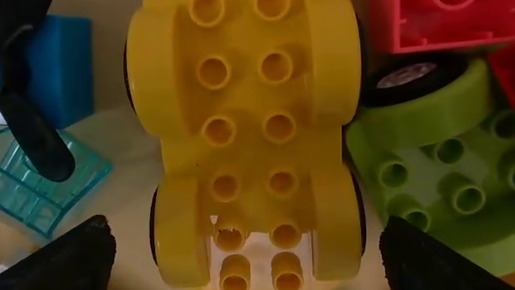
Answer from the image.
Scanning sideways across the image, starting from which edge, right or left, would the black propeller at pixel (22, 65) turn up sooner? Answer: left
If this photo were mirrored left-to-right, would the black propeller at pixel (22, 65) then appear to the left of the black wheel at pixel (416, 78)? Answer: no
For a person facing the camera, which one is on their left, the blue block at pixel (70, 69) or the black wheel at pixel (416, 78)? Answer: the black wheel
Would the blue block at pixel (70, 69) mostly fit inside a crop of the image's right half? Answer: no
